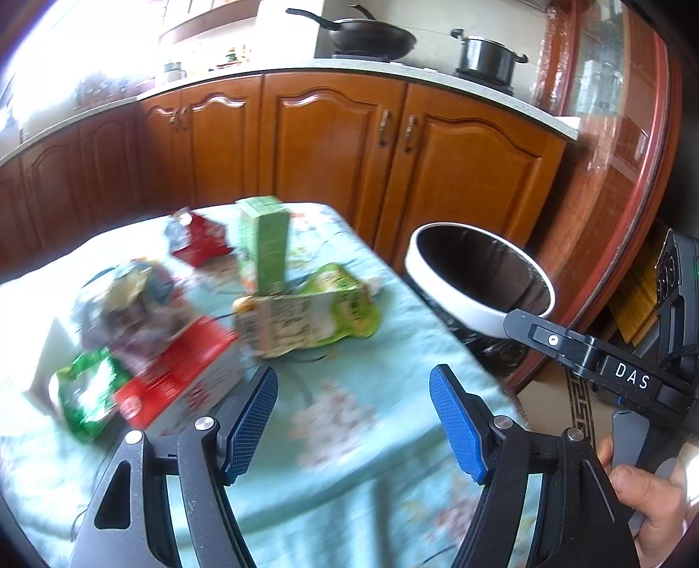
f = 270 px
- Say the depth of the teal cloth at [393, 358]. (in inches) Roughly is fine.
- 8 inches
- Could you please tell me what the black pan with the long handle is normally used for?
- Frying or cooking food.
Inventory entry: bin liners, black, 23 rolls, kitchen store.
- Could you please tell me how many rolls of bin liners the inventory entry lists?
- The entry lists 23 rolls of bin liners.
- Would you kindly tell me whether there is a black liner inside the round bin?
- Yes, there is.
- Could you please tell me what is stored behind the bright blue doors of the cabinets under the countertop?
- The cabinet doors are brown, not blue.
